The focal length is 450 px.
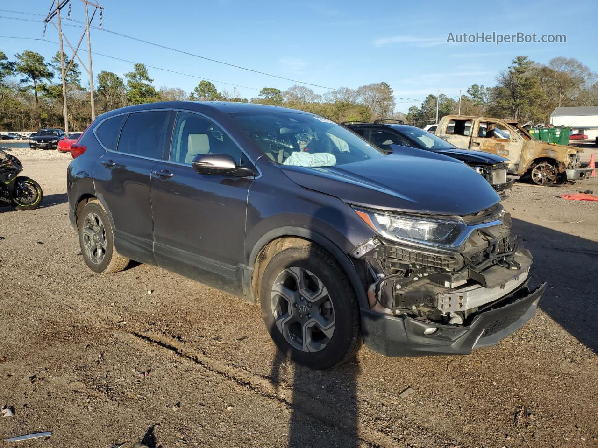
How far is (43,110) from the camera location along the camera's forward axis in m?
52.7

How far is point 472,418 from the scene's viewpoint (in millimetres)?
2678

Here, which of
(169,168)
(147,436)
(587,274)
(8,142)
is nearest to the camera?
(147,436)

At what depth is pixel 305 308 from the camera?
3072 millimetres

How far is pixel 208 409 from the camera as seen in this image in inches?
108

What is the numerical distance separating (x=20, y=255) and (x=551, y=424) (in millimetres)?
6179

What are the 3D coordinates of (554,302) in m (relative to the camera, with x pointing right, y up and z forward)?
(2.46, -0.75, 4.37)

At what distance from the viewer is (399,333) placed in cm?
267

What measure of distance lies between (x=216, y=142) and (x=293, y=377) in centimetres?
197

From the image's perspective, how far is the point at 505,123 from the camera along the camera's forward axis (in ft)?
42.8

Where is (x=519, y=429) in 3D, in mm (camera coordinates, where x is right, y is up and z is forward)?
(1246, -1164, 2564)

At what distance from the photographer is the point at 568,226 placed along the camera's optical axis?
777 centimetres

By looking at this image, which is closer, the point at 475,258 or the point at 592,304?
the point at 475,258

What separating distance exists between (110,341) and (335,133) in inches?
105

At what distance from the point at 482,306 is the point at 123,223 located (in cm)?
337

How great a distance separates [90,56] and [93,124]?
111ft

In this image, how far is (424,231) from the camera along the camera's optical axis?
272cm

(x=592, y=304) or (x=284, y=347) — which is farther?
(x=592, y=304)

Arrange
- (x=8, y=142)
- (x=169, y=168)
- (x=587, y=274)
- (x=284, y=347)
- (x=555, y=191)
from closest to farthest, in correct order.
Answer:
(x=284, y=347), (x=169, y=168), (x=587, y=274), (x=555, y=191), (x=8, y=142)

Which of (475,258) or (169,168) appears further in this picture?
(169,168)

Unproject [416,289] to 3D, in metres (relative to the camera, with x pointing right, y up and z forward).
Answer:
(0.68, -0.38, 2.65)

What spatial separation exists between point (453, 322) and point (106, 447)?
2.06 meters

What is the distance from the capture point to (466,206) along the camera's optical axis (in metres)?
2.90
